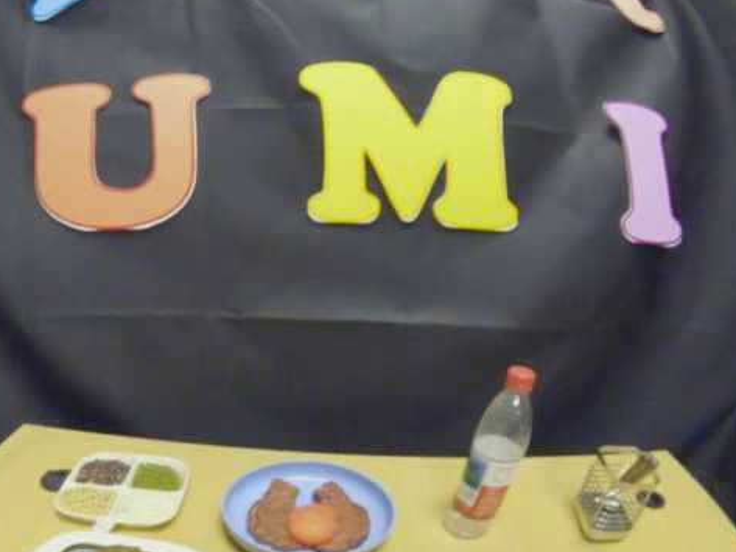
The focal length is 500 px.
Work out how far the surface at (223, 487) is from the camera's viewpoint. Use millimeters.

I'd estimate 575 millimeters.

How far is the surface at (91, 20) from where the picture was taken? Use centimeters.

Looks like 70.9 centimeters.

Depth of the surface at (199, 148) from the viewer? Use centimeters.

About 77.0 centimeters.

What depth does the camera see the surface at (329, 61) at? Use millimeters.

It's 787 millimeters away.

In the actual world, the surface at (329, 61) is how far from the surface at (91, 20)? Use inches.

About 17.0 inches.

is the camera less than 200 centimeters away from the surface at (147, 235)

yes

